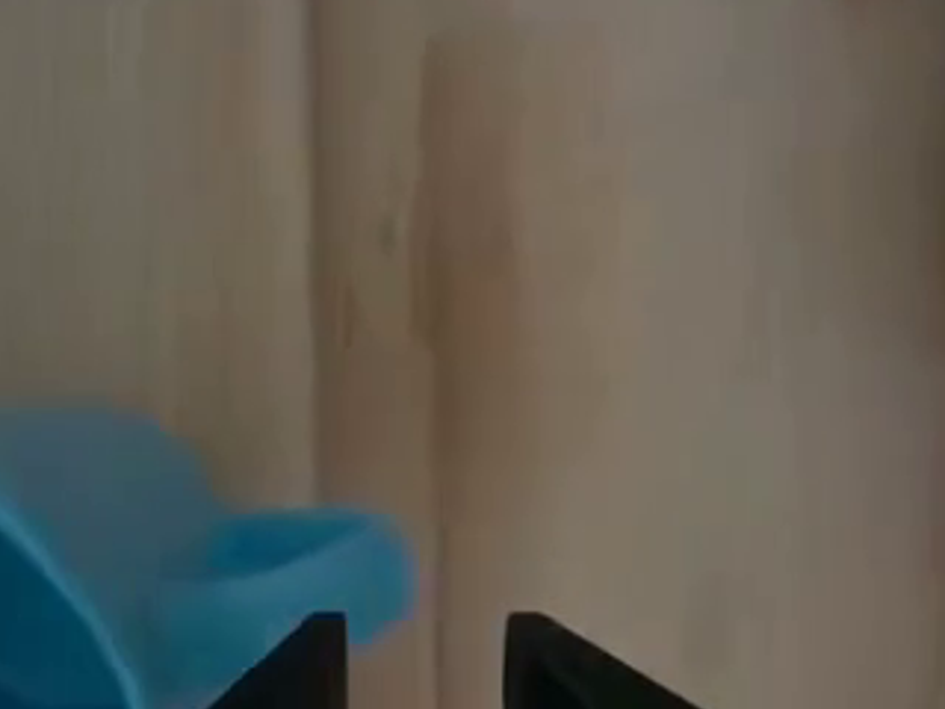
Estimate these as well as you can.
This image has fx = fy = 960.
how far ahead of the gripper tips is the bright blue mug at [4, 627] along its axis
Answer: around 9.0cm
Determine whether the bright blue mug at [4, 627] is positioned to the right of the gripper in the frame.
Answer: nope
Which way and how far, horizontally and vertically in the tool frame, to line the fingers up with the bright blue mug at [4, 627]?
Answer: left: 8.7cm, down: 4.2cm
